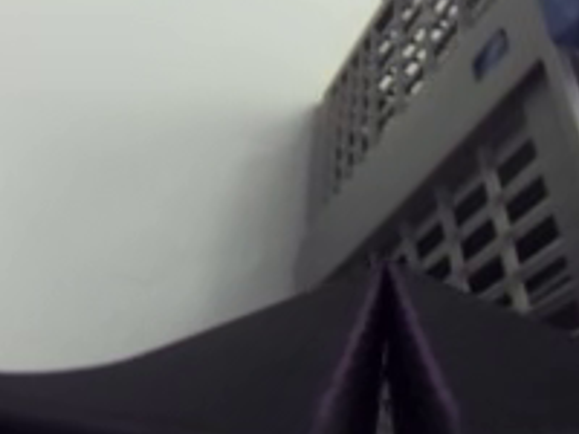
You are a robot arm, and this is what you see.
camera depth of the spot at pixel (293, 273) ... 19.7 cm
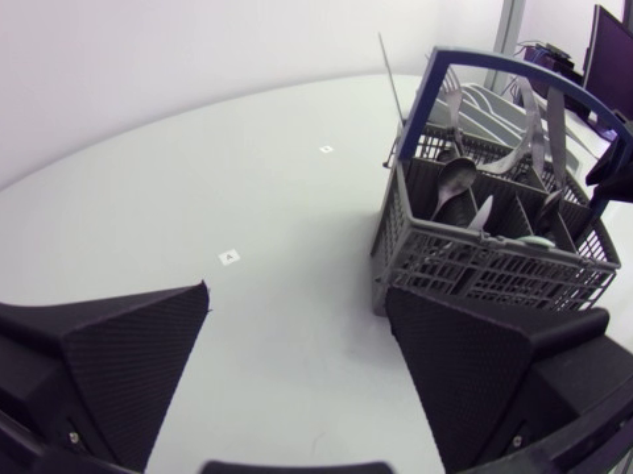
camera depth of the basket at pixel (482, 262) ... 18.8 cm
